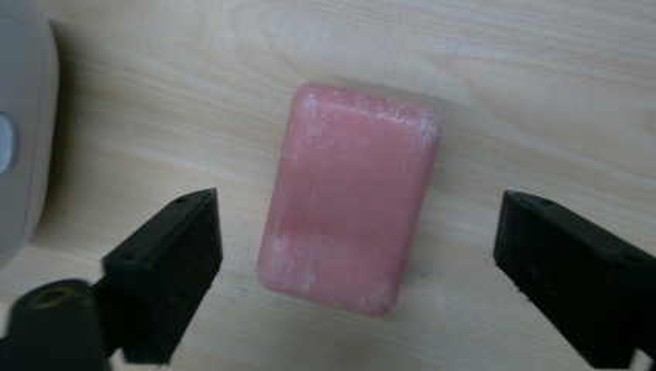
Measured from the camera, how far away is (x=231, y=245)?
15.1 cm

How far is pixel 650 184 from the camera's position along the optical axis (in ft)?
0.430

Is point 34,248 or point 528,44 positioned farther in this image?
point 34,248

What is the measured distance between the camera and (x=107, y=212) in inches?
6.17

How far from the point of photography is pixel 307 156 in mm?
114

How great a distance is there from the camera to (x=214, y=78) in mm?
146

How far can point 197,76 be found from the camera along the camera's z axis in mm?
147

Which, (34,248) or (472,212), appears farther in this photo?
(34,248)

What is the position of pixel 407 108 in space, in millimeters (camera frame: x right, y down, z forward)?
(27, -25, 112)

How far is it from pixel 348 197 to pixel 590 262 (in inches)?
2.61

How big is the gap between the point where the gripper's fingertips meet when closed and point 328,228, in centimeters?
1.2

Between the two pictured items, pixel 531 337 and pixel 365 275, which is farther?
pixel 531 337

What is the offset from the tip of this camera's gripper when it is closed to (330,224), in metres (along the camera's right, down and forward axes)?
(-0.008, 0.007, 0.003)

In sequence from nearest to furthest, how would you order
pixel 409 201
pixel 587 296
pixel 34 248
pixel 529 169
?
pixel 587 296, pixel 409 201, pixel 529 169, pixel 34 248

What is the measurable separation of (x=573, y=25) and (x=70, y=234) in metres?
0.236

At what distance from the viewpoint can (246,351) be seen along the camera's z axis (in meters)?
0.155

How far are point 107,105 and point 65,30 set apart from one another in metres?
0.039

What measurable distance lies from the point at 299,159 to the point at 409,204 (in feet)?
0.131

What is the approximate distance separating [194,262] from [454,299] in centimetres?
11.1

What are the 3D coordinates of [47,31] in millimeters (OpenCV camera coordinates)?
(-104, -57, 124)

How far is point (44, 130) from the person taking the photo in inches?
4.99

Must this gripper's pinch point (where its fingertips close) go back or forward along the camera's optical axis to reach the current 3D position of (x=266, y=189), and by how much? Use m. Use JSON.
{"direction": "forward", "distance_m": 0.035}

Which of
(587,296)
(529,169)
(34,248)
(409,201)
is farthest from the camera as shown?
(34,248)

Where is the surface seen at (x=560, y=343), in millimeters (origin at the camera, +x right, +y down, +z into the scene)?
(98, 67, 140)

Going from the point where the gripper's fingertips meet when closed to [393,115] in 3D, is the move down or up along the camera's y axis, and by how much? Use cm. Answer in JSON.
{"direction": "up", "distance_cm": 3.0}

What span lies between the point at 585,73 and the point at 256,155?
0.137 meters

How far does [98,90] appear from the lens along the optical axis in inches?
6.00
